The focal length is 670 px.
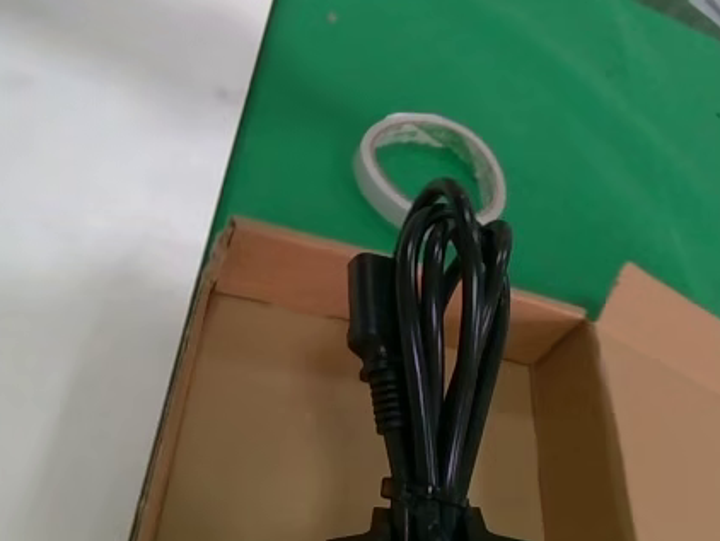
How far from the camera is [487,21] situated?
52.7 centimetres

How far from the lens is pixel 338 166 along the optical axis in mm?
387

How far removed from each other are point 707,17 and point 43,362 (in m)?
2.698

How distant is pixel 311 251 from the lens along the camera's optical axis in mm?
290

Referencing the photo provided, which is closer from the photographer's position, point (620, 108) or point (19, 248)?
point (19, 248)

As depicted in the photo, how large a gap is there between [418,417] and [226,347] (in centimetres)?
17.3

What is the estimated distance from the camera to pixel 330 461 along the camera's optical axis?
0.288 meters

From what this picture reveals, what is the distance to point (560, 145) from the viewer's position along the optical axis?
47.3cm

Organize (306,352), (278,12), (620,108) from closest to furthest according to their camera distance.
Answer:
(306,352) < (278,12) < (620,108)

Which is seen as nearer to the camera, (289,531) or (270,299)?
(289,531)

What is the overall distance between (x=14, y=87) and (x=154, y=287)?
0.129 meters

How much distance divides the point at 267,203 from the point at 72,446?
0.154m

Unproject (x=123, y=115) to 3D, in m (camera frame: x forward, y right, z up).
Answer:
(0.350, -0.121, 0.080)

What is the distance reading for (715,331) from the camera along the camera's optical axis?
378 mm

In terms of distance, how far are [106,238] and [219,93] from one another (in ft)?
0.391

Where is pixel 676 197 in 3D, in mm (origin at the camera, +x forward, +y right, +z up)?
(490, 237, 55)

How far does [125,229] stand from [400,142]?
178mm

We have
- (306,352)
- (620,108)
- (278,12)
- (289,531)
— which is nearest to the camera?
(289,531)

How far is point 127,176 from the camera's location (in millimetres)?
330

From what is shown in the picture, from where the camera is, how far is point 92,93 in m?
0.350

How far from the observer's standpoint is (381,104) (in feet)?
1.407

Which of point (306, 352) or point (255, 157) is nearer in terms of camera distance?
point (306, 352)

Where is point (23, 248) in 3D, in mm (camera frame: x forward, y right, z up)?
(291, -144, 9)
